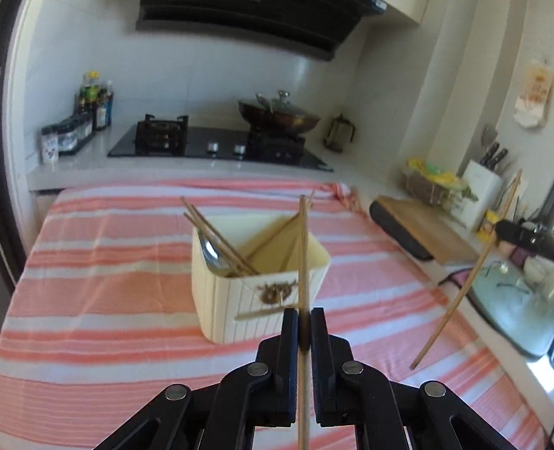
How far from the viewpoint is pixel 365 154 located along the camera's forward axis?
3.736 feet

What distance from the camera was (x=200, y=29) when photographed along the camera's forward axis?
2.734ft

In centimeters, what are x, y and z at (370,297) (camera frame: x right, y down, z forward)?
(18.0, 13.7, 47.4)

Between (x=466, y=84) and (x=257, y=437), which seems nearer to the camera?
(x=257, y=437)

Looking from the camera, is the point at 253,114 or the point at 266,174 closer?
the point at 266,174

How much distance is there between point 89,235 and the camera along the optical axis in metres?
0.438

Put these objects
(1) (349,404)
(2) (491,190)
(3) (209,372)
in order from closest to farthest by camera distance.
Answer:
(1) (349,404)
(3) (209,372)
(2) (491,190)

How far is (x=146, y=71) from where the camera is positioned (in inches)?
36.15

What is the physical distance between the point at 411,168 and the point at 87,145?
120.6 cm

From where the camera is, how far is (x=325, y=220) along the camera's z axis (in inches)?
27.73

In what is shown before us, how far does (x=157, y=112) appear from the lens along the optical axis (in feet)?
3.431

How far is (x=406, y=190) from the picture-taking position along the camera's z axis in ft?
3.214

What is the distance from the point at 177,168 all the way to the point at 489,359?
86.0cm

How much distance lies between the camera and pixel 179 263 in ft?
1.441

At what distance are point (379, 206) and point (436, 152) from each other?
517 millimetres

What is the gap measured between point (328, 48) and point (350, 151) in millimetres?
521

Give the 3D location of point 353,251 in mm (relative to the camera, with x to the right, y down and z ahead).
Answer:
(178, 60, 601)

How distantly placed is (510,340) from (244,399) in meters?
0.563

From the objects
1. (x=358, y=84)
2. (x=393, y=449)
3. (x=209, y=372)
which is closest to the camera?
(x=393, y=449)

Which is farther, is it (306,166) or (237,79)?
(237,79)

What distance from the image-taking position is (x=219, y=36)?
0.939 m

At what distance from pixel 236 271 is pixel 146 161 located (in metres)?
0.491

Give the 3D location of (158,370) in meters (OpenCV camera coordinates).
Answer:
(-0.151, 0.174, 0.268)
